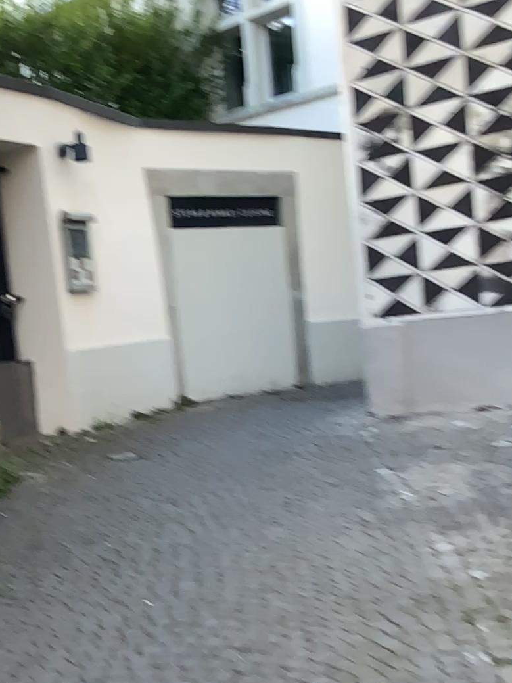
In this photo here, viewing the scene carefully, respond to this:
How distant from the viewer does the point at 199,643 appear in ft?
10.6

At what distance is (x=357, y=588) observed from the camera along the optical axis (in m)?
3.71

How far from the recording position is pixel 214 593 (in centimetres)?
371

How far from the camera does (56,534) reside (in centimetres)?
472

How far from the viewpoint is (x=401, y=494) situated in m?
5.01
